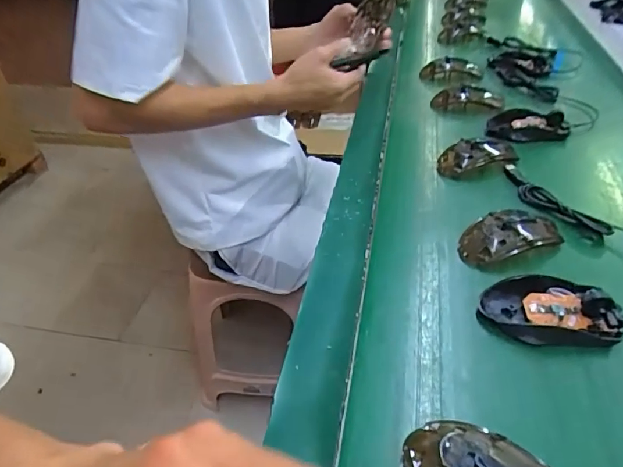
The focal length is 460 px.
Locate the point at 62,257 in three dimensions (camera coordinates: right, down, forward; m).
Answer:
(-0.924, 0.089, 1.711)

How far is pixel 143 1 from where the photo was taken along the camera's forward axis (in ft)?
1.735

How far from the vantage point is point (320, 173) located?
99.1 centimetres

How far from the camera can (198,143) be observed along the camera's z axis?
727mm

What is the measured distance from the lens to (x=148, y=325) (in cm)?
143.3

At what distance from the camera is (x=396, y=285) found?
1.511 feet

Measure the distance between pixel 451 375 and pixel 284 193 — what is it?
0.522m

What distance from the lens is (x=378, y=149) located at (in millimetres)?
644

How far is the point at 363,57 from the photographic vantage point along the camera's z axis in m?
0.645

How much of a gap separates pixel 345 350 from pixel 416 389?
2.54 inches

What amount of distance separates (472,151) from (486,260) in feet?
0.609

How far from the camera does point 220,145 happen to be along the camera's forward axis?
2.443 ft

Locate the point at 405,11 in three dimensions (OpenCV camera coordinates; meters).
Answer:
(0.256, -0.604, 1.263)

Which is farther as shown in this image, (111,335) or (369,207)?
(111,335)

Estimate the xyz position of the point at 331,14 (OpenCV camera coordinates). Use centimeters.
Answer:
(3.4, -37.6, 79.6)

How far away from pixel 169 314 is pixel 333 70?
105.0cm

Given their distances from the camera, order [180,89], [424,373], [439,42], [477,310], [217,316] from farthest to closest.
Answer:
[217,316] → [439,42] → [180,89] → [477,310] → [424,373]

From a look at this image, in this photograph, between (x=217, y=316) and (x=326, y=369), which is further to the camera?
(x=217, y=316)

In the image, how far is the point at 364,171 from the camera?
60.6 cm

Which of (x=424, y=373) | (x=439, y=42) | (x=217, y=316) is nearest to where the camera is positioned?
(x=424, y=373)

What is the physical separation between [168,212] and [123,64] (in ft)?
1.004

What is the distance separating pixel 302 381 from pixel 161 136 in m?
0.499
